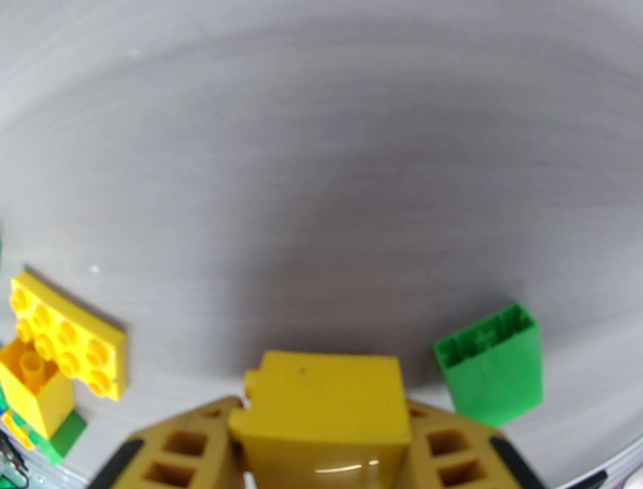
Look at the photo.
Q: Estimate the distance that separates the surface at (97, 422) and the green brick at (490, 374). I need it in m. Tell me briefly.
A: Around 0.180m.
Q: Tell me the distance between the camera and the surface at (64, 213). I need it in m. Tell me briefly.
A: 0.090m, roughly.
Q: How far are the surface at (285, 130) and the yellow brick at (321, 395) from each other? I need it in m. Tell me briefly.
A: ~0.064m
